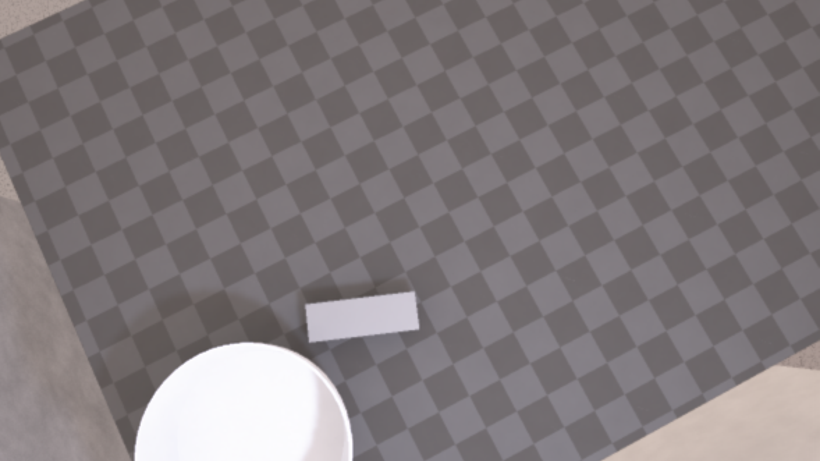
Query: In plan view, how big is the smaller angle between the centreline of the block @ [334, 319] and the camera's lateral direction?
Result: 7 deg
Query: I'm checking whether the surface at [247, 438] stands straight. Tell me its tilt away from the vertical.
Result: 90 deg
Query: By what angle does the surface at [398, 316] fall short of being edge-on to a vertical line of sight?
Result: 90 deg
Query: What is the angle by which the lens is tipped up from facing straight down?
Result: 8 deg
